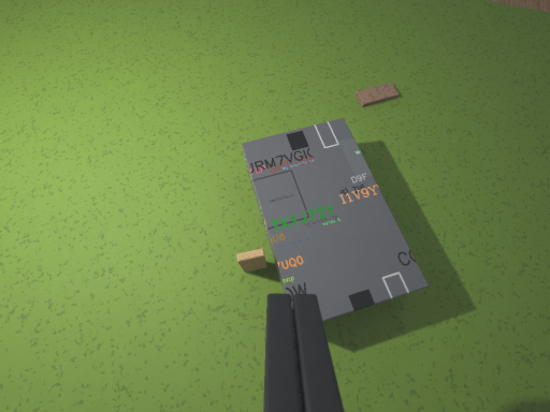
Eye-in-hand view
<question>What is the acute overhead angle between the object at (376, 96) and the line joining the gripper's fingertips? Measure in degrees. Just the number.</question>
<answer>19</answer>
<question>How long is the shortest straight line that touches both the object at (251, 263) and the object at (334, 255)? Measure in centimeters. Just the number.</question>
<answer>0.9</answer>
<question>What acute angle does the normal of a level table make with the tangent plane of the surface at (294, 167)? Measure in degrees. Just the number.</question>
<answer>90</answer>
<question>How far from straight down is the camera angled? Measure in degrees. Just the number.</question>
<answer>23</answer>
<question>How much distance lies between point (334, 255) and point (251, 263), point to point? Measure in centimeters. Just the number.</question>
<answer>7.4</answer>
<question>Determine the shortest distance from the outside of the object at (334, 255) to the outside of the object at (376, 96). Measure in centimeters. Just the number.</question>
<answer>7.4</answer>
